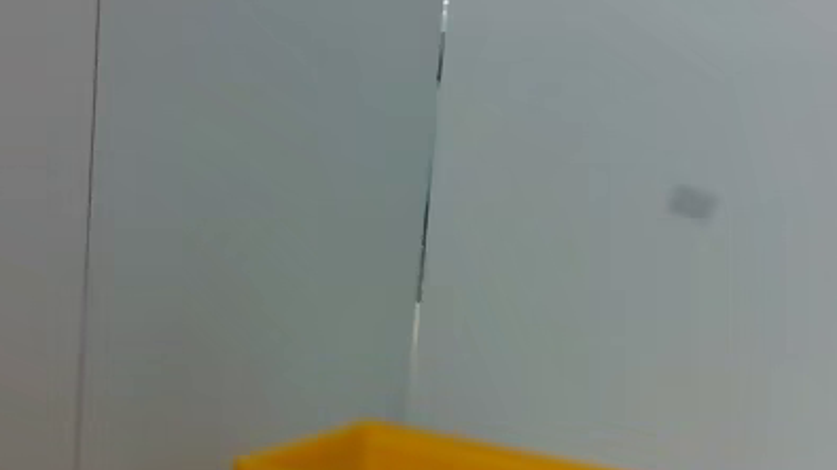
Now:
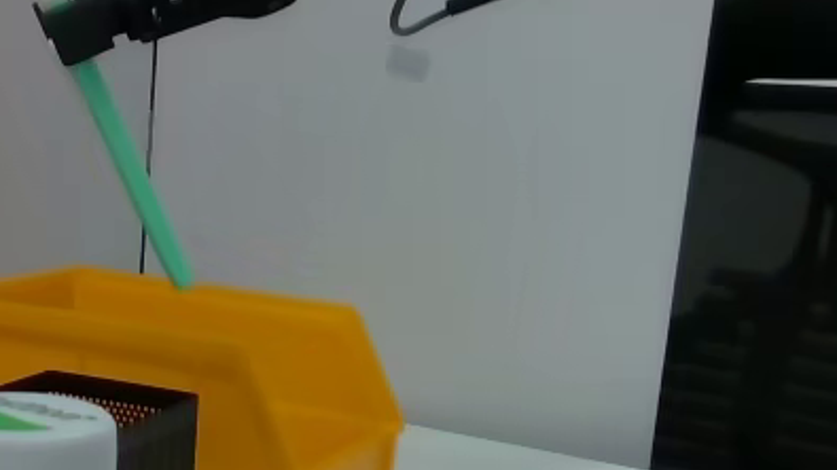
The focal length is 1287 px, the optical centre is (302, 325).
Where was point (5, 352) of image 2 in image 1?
out of view
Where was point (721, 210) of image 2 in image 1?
out of view
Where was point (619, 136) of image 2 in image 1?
out of view
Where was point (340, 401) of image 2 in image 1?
out of view
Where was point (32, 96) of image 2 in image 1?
[323, 246]
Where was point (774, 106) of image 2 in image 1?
out of view
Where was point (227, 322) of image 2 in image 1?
out of view
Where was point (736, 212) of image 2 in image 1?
out of view
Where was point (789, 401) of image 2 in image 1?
out of view
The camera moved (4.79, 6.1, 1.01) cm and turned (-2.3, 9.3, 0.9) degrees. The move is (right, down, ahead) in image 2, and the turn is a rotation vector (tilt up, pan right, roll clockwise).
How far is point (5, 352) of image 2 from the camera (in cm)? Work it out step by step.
Same point in image 1: out of view, so can't triangulate
Depth by eye ≈ 62.6 cm
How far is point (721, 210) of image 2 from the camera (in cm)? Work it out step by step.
Same point in image 1: out of view, so can't triangulate
Depth by eye ≈ 181.3 cm
